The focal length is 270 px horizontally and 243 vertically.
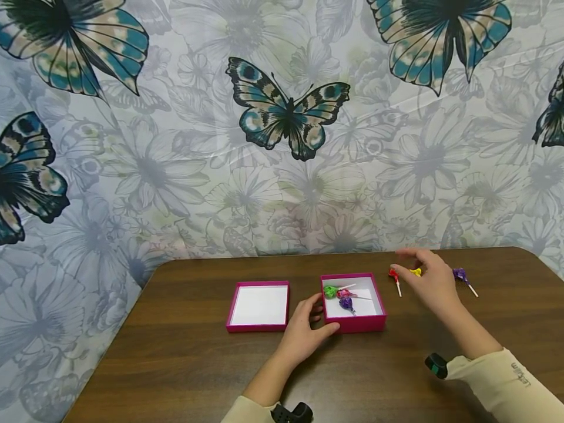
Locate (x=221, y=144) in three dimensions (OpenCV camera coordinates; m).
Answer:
(-0.121, -0.150, 0.563)

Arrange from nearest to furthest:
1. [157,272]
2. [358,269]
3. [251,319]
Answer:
1. [251,319]
2. [358,269]
3. [157,272]

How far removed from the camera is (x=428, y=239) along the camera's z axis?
69.3cm

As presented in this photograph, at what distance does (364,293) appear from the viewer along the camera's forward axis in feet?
1.97

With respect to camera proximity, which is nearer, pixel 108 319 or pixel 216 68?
pixel 216 68

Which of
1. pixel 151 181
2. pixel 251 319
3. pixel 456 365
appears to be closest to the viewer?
pixel 456 365

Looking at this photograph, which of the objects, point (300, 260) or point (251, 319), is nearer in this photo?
point (251, 319)

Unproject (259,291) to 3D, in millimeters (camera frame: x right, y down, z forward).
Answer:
(-50, 199, 617)

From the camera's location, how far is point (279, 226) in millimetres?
729

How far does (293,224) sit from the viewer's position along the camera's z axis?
715 mm

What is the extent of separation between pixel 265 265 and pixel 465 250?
55.2cm

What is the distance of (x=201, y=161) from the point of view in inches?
22.28

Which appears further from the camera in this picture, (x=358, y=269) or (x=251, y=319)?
(x=358, y=269)

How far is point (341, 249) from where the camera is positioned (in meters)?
0.76

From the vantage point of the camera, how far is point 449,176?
0.59 metres

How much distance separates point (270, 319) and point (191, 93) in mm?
494

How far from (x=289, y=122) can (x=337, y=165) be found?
152 millimetres

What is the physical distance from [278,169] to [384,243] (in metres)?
0.36

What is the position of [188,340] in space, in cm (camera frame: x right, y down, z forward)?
(-18.5, 28.7, 56.4)

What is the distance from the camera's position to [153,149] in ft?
1.81

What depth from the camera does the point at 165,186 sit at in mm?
611

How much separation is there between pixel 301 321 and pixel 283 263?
0.772 feet

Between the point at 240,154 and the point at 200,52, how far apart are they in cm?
20.8
